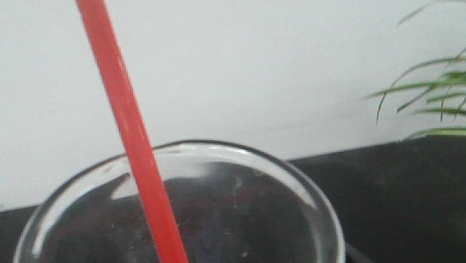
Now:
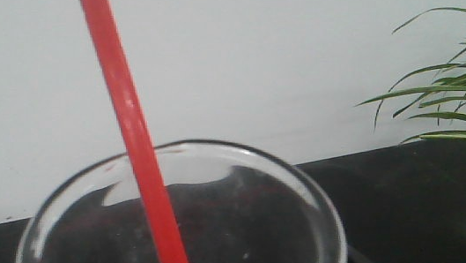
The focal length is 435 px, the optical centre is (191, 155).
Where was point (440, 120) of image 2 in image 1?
[443, 116]
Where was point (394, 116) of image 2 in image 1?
[397, 110]
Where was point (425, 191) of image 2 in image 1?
[426, 189]
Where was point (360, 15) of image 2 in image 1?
[366, 6]
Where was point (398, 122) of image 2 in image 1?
[402, 117]
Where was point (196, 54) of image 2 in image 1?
[196, 43]
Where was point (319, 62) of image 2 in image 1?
[322, 53]
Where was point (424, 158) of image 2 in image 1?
[426, 154]
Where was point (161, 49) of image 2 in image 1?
[160, 37]
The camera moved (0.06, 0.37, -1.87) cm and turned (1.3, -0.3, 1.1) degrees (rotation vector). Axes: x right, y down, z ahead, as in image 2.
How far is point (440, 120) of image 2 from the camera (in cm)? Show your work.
Same point in image 1: (443, 116)
Lens distortion: small
Corrected for the turn = (443, 116) rotated by (-1.3, 0.3, -1.1) degrees = (445, 121)
Disparity in x = 445 − 440 = 5 px, too small to triangulate
Depth by eye ≈ 90.3 cm
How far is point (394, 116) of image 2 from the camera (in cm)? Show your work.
Same point in image 1: (397, 110)
Lens distortion: small
Corrected for the turn = (397, 110) rotated by (-1.3, 0.3, -1.1) degrees = (399, 116)
Disparity in x = 399 − 394 = 5 px, too small to triangulate
Depth by eye ≈ 87.4 cm
